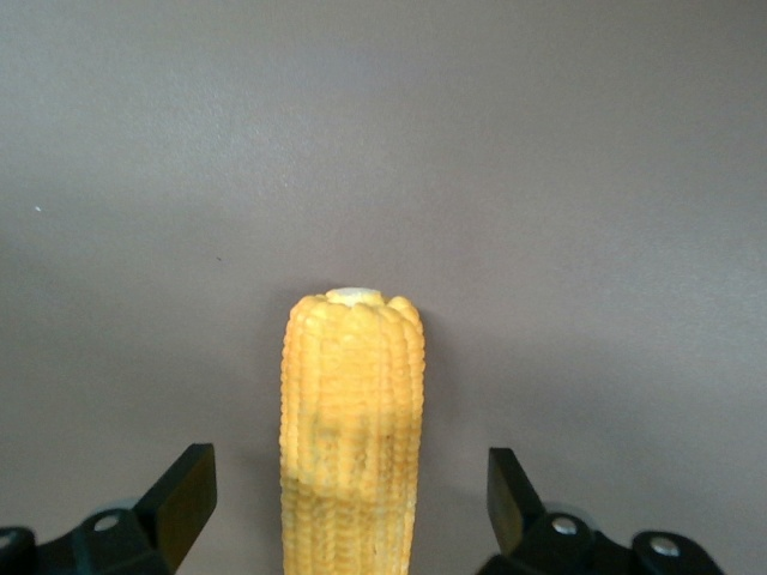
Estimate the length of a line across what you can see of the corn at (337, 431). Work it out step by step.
Physical size: about 4.9 cm
Edges: (280, 430), (419, 433)
Size in the image = sqrt((419 - 280)^2 + (433 - 430)^2) = 139 px
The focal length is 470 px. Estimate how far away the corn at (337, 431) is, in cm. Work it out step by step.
Distance from the camera = focal length * physical size / size in the image = 470 * 4.9 / 139 = 16.6 cm
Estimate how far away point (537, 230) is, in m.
0.19
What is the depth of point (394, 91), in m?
0.19
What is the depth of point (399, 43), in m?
0.18
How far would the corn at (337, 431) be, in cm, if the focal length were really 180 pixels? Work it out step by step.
Distance from the camera = focal length * physical size / size in the image = 180 * 4.9 / 139 = 6.3 cm
